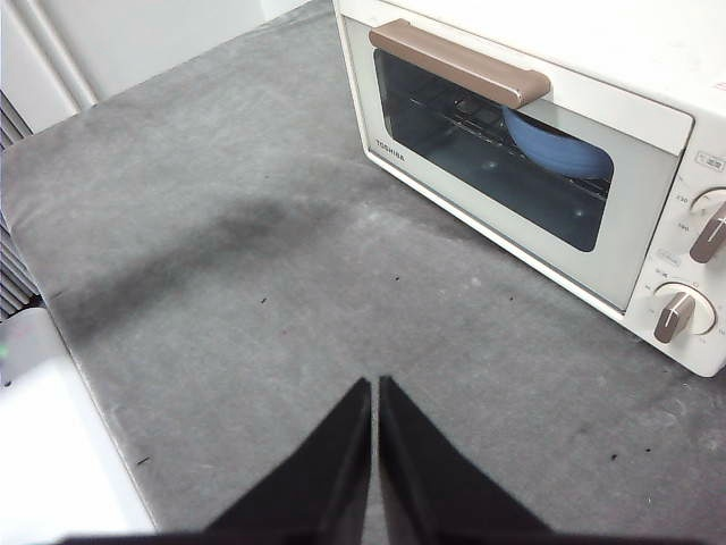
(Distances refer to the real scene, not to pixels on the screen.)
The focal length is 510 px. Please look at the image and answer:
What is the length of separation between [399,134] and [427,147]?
3.3 cm

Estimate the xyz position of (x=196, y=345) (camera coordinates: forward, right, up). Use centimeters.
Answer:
(44.3, -15.1, -6.5)

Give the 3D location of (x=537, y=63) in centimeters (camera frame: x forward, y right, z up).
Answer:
(29.2, 9.4, 11.8)

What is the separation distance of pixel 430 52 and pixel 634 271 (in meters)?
0.19

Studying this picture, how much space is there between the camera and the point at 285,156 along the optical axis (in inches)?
23.56

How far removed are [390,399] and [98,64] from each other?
1357 mm

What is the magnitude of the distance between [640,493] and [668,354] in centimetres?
9.2

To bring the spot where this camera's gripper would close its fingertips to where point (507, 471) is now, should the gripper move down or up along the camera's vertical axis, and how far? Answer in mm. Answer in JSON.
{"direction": "down", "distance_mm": 104}

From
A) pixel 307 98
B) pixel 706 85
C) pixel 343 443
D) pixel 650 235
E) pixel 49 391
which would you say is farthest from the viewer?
pixel 307 98

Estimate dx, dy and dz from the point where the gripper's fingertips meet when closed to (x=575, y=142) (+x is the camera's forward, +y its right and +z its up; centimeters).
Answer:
(18.9, 12.3, 10.8)

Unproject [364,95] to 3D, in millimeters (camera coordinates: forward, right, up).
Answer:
(475, -7, 163)

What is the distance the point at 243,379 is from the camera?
415mm

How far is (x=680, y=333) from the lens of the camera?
321 mm

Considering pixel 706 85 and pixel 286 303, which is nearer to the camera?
pixel 706 85

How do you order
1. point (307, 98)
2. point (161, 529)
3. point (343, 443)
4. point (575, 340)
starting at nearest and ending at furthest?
point (343, 443)
point (161, 529)
point (575, 340)
point (307, 98)

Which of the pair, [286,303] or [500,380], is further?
[286,303]

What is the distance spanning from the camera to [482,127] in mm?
429

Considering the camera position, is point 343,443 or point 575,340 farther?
point 575,340

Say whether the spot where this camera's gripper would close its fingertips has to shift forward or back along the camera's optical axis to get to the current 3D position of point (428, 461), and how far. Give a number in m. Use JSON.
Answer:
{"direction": "back", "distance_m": 0.040}

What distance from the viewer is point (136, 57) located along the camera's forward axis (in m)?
1.23

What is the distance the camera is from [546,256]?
15.66 inches

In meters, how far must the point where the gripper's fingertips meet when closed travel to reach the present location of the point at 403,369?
0.28

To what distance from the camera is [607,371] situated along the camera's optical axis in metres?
0.37

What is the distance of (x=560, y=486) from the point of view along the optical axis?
0.33 metres

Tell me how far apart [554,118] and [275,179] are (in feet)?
1.12

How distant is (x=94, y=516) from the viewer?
14.21 inches

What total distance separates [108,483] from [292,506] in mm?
374
